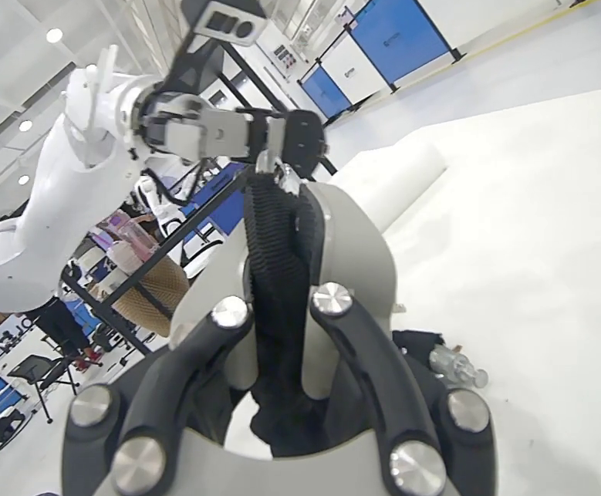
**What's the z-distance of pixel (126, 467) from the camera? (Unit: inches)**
2.3 in.

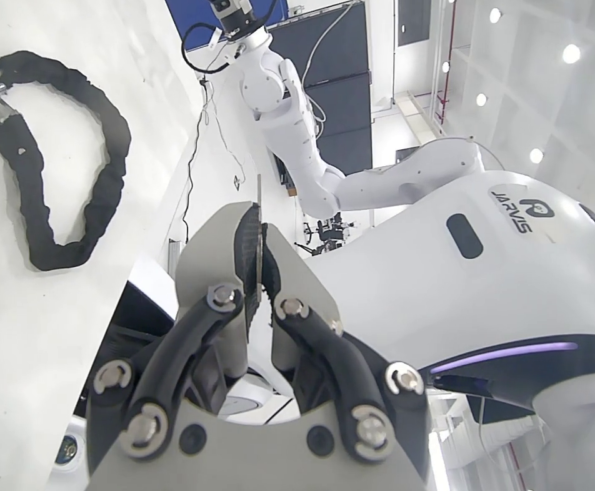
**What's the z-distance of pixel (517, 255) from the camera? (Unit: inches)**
13.0 in.

